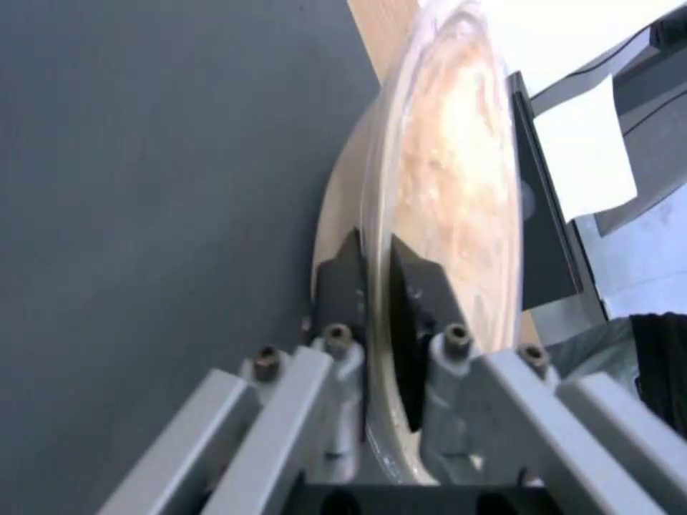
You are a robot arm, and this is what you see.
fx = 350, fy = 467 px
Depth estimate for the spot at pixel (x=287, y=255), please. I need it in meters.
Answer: about 0.168 m
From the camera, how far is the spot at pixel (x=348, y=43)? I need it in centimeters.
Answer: about 27.5 cm
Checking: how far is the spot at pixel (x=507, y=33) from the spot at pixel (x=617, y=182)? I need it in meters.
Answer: about 0.201 m
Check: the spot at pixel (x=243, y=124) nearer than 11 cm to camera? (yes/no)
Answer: no
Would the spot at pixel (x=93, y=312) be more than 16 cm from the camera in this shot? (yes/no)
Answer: no
